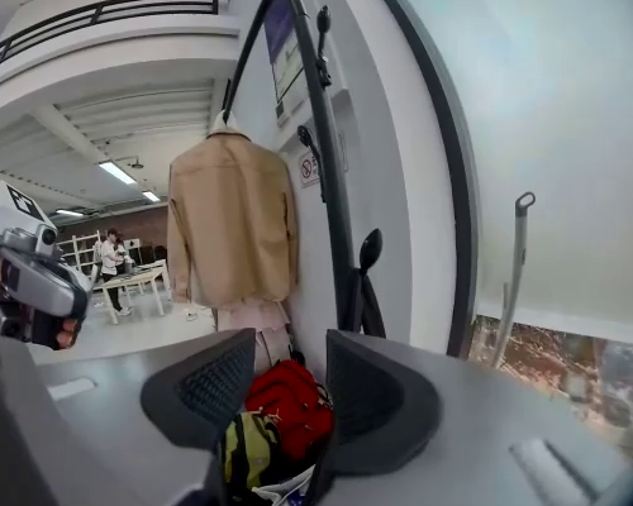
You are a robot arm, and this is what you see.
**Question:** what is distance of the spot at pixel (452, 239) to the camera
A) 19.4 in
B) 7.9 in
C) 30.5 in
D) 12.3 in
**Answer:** A

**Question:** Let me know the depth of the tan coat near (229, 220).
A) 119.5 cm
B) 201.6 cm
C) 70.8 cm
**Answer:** C

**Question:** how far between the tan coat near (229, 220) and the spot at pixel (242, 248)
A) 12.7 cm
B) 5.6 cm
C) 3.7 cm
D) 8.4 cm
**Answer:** A

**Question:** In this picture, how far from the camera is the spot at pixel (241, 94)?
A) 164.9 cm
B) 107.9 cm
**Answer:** B

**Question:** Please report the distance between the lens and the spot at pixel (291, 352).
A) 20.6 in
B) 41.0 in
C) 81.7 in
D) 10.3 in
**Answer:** B

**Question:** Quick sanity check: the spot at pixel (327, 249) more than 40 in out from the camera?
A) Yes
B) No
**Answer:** B

